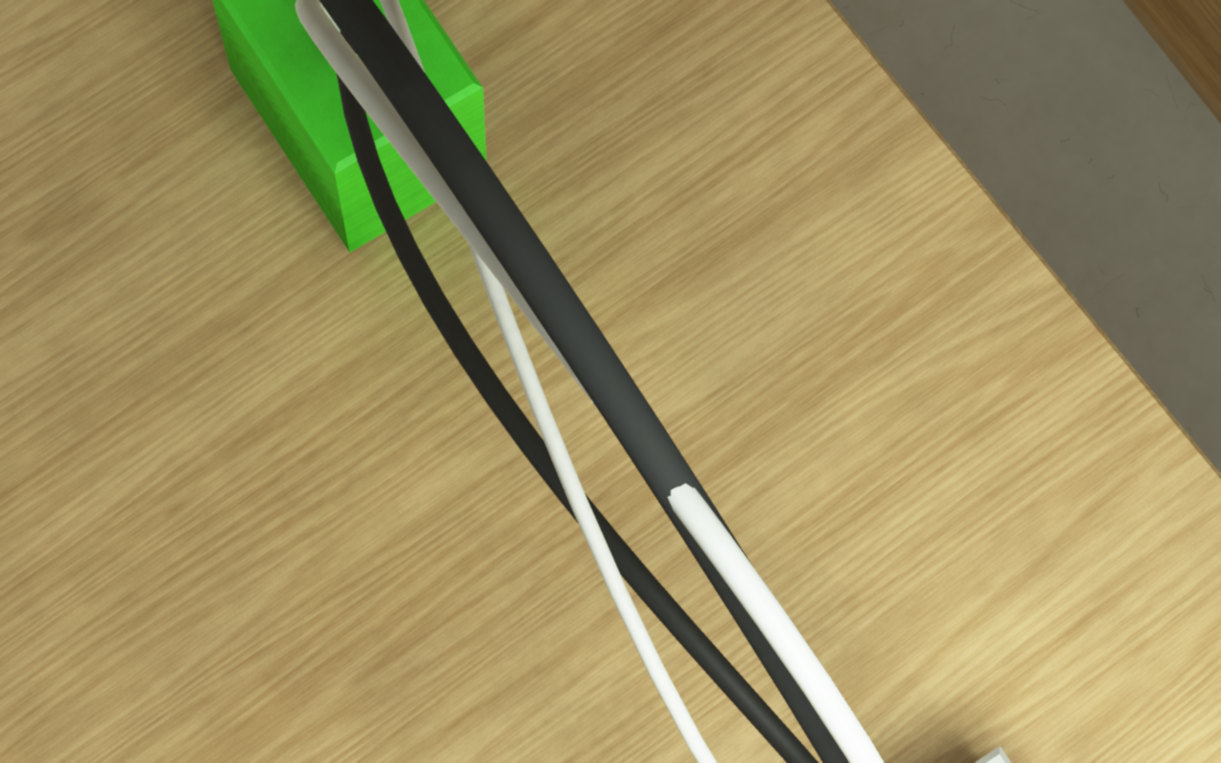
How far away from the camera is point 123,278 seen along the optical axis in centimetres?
92.6

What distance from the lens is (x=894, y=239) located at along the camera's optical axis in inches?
36.86

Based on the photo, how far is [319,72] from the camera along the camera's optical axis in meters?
0.867

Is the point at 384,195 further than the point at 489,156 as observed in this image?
No

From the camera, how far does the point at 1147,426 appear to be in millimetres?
921

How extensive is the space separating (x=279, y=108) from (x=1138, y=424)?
287mm

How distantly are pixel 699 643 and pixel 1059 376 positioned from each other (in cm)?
23.4

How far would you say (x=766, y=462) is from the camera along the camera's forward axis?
914mm

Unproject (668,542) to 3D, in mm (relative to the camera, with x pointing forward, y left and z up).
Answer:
(906, -18, -50)

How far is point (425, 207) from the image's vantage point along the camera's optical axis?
3.061ft

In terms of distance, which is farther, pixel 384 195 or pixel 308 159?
pixel 308 159

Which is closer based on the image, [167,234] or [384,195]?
[384,195]

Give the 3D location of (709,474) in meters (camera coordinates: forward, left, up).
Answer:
(0.913, -0.031, -0.029)

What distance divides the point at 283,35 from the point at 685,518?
0.297 meters

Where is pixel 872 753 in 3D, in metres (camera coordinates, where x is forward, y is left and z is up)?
(0.655, -0.059, -0.084)

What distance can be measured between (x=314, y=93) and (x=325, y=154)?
0.062 feet

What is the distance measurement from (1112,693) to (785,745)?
0.621 feet

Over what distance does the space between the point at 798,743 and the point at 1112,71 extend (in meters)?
0.931

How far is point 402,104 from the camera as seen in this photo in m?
0.628

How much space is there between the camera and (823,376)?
923 millimetres

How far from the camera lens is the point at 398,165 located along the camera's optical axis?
88.5cm
